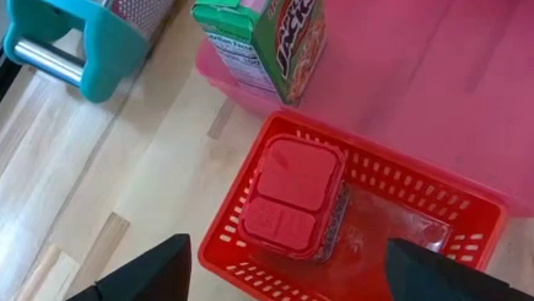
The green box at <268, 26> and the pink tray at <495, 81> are 18 centimeters apart.
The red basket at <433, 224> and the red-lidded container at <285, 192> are 12 centimeters apart.
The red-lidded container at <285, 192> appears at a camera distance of 22 centimeters.
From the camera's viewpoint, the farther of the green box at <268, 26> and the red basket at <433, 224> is the red basket.
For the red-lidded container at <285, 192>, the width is 5 centimeters.
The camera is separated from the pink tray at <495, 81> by 29 centimeters.
